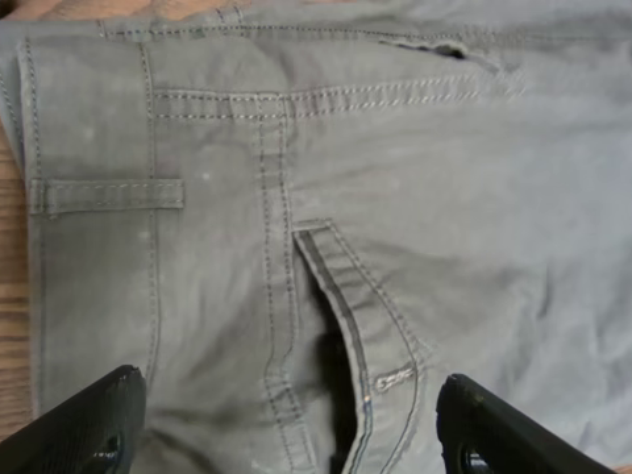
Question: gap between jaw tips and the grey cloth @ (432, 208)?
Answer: I estimate 0.165 meters.

